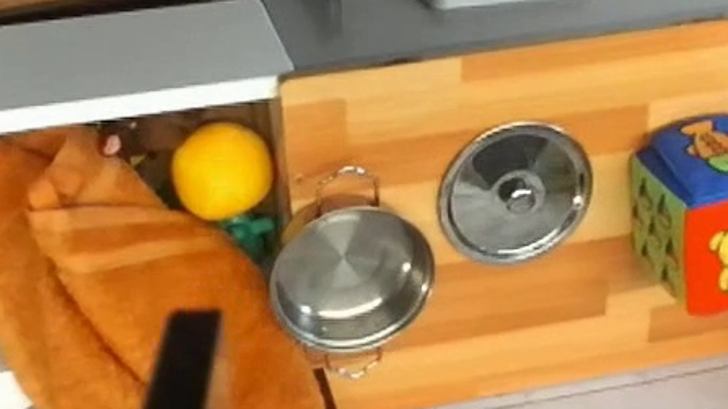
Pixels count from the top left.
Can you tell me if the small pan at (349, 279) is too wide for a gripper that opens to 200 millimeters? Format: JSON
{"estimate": false}
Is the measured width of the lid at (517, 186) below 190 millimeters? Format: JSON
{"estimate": true}
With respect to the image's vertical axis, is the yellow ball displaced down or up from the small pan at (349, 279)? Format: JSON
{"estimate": "up"}
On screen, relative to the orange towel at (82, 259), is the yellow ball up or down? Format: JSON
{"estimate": "up"}
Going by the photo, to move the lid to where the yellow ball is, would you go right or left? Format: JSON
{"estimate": "left"}
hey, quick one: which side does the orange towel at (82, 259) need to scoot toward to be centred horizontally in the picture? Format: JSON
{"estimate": "right"}
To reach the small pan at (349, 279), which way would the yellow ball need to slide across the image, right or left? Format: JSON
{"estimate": "right"}
